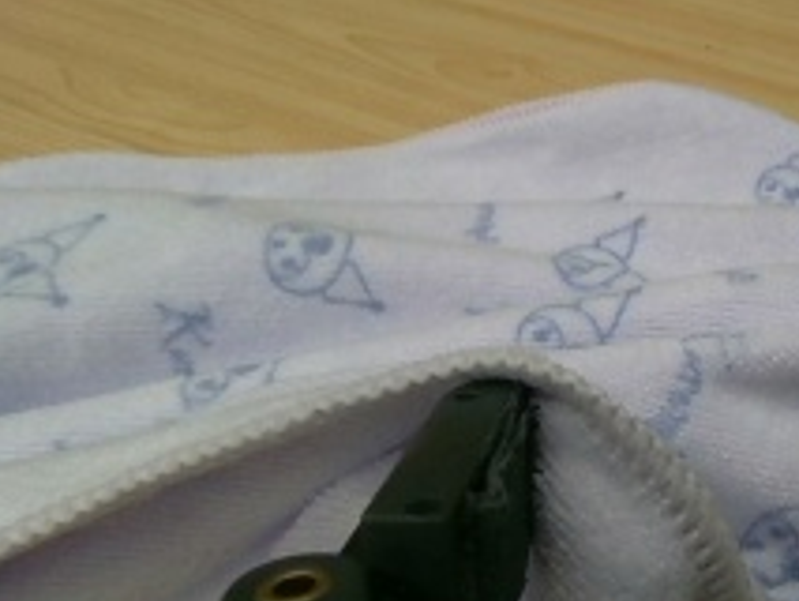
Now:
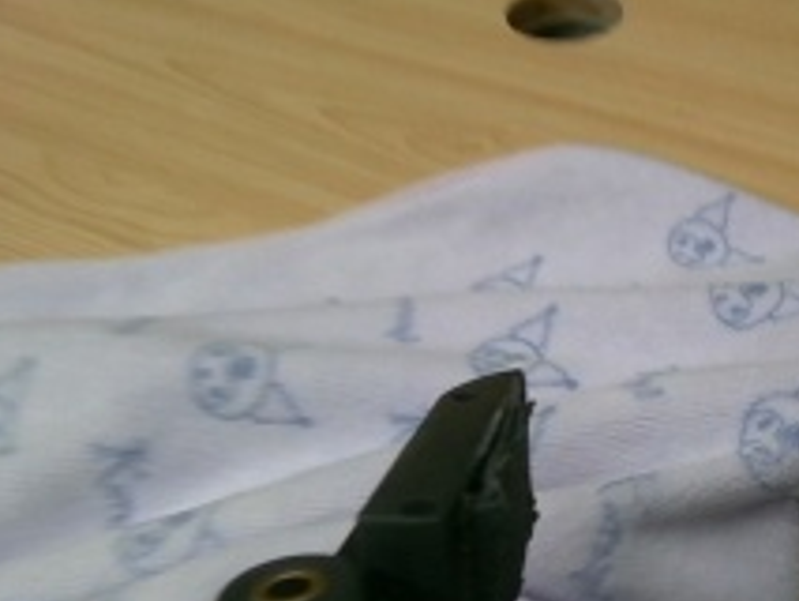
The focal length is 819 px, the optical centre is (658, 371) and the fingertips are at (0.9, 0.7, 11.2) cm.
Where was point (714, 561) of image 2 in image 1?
out of view
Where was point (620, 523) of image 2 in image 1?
[702, 373]
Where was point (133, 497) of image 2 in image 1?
[195, 363]
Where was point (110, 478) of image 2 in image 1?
[172, 342]
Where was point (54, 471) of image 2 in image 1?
[115, 325]
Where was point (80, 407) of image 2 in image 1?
[151, 265]
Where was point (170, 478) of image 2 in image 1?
[234, 348]
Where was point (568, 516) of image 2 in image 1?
[646, 361]
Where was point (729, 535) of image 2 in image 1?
out of view
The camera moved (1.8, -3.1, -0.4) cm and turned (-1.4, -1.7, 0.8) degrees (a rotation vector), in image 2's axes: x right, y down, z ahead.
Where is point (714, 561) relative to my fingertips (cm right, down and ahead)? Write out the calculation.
In image 1: out of view, so can't triangulate
Depth ≈ 15.4 cm
Right of the camera = (x − centre x) × depth / focal length = (714 − 658) × 15.4 / 819 = 1.1 cm
Down from the camera = (y − centre y) × depth / focal length = (561 − 371) × 15.4 / 819 = 3.6 cm
Offset = (right, down, depth) − fingertips = (1.1, 3.6, 15.4) − (0.9, 0.7, 11.2) = (0.2, 2.9, 4.2) cm
Is that point where the fingertips would close? no
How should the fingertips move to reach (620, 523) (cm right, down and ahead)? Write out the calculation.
In image 1: (702, 373)
Lens distortion: small
With the camera's turn undone = (702, 373) rotated by (1.4, 1.7, -0.8) degrees = (726, 352)
Parallax in y = 352 − 523 = -171 px
Pixels from centre = 352 − 371 = -19 px
Depth = (focal length × move down − pixels from centre × move ahead) / parallax = (819 × (-3.1) − (-19) × (-0.4)) / (-171) = (-2538.9 − 7.6) / (-171) = -2546.5 / (-171) = 14.9 cm
Right of the camera = (x − centre x) × depth / focal length = (620 − 658) × 14.9 / 819 = -0.7 cm
Down from the camera = (y − centre y) × depth / focal length = (523 − 371) × 14.9 / 819 = 2.8 cm
Offset = (right, down, depth) − fingertips = (-0.7, 2.8, 14.9) − (0.9, 0.7, 11.2) = (-1.6, 2.1, 3.7) cm
Is that point where the fingertips would close? no
